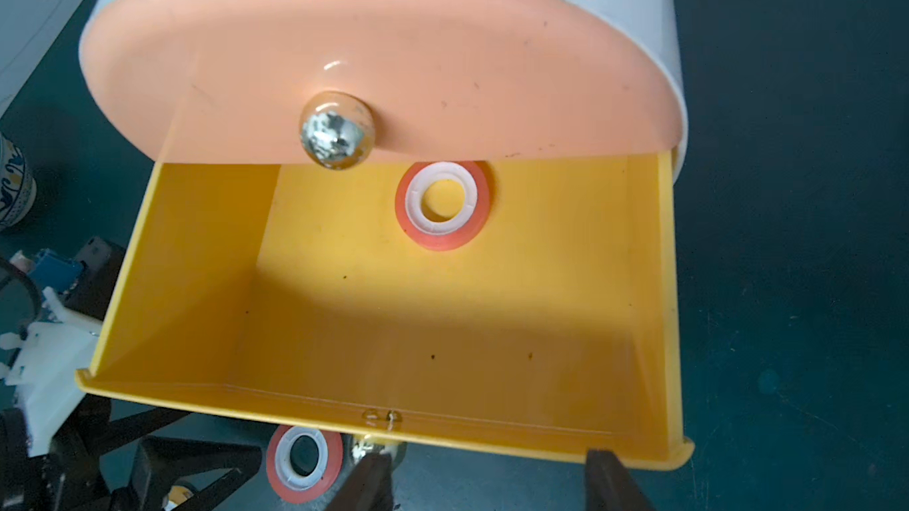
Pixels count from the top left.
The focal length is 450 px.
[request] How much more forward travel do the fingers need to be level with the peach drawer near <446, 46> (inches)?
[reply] Around 2.1 inches
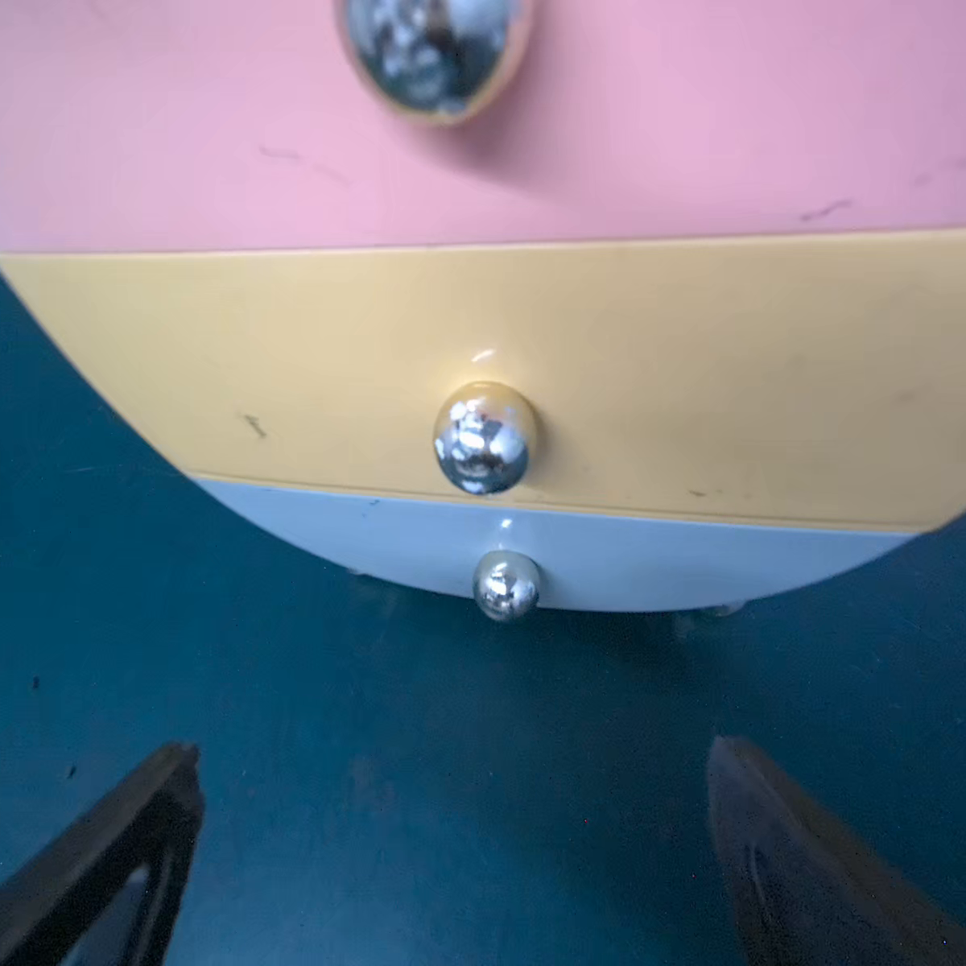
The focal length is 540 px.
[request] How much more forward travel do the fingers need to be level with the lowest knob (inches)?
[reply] Around 2.3 inches
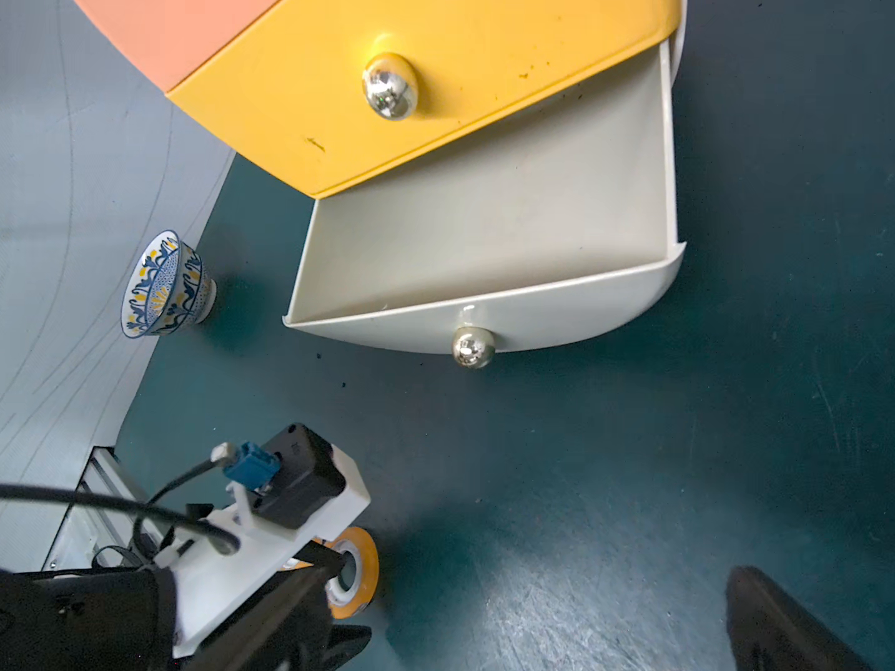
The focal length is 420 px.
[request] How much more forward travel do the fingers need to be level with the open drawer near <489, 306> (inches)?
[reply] Around 4.7 inches
